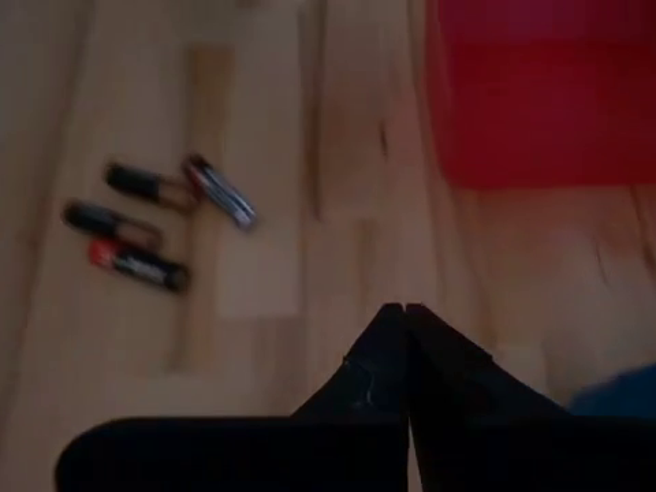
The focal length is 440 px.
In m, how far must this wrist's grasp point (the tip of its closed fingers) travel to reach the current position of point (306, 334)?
0.12

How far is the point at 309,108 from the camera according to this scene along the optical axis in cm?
26.1

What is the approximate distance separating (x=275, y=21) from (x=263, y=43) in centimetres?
1.9

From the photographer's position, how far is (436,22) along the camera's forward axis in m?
0.22

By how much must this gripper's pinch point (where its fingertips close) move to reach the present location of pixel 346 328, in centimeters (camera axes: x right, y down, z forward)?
(-0.9, 2.1, 10.9)

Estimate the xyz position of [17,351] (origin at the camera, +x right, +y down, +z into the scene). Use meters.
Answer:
(-0.150, 0.051, 0.224)

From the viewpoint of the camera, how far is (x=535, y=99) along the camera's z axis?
0.836 feet

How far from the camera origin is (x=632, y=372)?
0.20 meters

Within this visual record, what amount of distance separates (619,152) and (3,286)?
1.016ft

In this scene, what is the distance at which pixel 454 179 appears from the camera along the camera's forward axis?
0.23 m

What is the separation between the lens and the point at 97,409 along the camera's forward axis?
0.696 ft

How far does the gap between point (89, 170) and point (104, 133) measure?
2.4 centimetres

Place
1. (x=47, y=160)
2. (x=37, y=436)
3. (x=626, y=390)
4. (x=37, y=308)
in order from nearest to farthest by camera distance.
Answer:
(x=626, y=390), (x=37, y=436), (x=37, y=308), (x=47, y=160)

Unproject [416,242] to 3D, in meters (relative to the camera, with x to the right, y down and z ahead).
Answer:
(0.047, -0.002, 0.229)

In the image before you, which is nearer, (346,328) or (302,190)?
(346,328)

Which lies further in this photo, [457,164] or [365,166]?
[365,166]

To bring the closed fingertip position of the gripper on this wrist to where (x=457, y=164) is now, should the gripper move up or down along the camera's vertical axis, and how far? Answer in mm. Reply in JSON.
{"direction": "up", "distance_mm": 60}

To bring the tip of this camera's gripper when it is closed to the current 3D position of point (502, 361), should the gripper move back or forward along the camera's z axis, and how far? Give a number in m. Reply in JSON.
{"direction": "forward", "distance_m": 0.098}

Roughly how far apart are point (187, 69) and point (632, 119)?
268mm

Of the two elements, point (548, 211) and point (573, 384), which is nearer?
point (573, 384)

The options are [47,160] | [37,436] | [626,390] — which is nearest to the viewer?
[626,390]

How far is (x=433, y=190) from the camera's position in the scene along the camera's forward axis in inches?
9.39

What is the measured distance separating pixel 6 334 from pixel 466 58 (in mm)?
294

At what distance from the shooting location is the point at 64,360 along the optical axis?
0.726 feet

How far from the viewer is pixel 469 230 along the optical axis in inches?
9.04

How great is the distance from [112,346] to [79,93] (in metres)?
0.16

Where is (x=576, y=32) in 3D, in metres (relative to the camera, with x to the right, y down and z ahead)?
(0.155, -0.134, 0.264)
